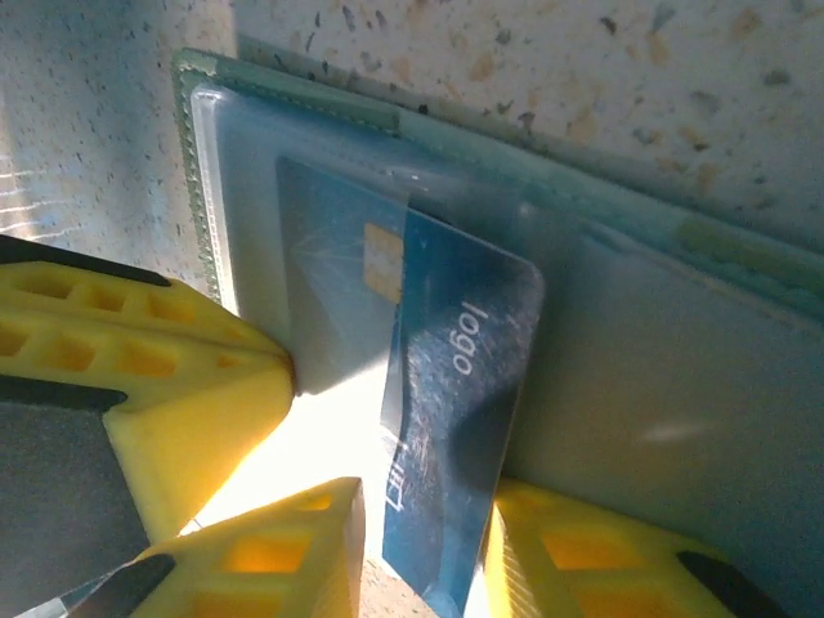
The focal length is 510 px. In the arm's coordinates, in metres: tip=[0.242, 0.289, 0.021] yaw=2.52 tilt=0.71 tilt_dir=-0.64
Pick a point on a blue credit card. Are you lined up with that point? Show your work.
Blue credit card: at (473, 296)
Going straight down, the gripper lands at: (423, 499)
Error right in the picture ≈ 0.009 m
Error up in the picture ≈ 0.044 m
Picture right, in the arm's axes = (cos(yaw), sin(yaw)) = (cos(2.52), sin(2.52)) = (-0.813, 0.582)
Picture up, in the arm's axes = (-sin(yaw), cos(yaw)) = (-0.582, -0.813)
Move = error right × picture right + error up × picture up = 0.009 × (-0.813, 0.582) + 0.044 × (-0.582, -0.813) = (-0.033, -0.031) m
New position = tip + move = (0.242, 0.289) + (-0.033, -0.031) = (0.209, 0.258) m
Length of the move = √((-0.033)² + (-0.031)²) = 0.045 m
Lined up (within 0.02 m)? 0.045 ≥ 0.02, so no
